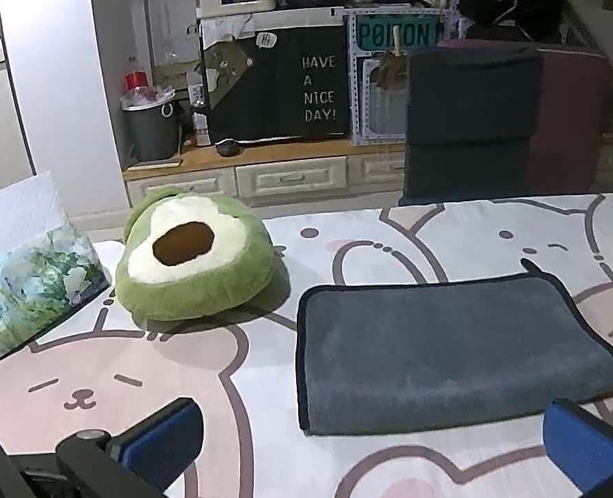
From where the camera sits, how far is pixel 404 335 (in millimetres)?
492

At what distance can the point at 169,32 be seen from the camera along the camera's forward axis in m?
2.308

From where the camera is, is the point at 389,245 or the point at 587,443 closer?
the point at 587,443

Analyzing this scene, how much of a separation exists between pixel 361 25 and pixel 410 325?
174.1 cm

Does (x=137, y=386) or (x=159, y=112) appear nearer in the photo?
(x=137, y=386)

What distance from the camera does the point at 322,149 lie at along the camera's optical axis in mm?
2231

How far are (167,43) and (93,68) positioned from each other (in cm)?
52.2

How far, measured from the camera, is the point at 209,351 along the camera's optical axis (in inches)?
20.12

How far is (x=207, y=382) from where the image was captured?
1.552 ft

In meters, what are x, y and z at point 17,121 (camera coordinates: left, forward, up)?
(1.302, 2.004, 0.579)

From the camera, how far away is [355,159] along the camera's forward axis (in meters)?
2.225

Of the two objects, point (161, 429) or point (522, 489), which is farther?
point (522, 489)

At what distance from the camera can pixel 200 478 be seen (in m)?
0.385

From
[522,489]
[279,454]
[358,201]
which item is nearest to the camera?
[522,489]

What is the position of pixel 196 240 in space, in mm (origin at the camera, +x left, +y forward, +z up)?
(114, 528, 10)

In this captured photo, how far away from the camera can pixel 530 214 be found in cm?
68.8

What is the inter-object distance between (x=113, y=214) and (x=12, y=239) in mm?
1850

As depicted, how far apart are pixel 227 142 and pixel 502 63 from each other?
1.318 m

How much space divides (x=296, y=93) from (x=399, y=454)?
1945mm

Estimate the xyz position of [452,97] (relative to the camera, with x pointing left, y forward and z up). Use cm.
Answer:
(-35.9, 123.4, 38.9)

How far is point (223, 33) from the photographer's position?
200.0 centimetres

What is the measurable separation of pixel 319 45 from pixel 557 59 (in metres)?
0.956

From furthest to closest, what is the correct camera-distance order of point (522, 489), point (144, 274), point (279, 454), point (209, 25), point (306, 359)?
point (209, 25) > point (144, 274) > point (306, 359) > point (279, 454) > point (522, 489)
